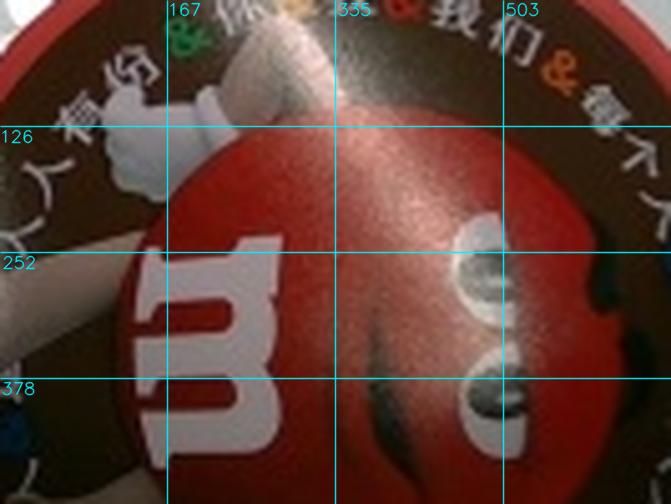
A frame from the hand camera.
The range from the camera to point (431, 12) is 68 mm.
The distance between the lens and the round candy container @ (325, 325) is 70 mm.
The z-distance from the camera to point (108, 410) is 69 mm.
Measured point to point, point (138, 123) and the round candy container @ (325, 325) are 17 mm apart.
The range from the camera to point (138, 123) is 66 mm.
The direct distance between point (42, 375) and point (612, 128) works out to 39 mm.
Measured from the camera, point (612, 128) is 72 mm away.
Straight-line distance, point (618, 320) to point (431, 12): 23 mm.
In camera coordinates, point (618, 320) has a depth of 74 mm.
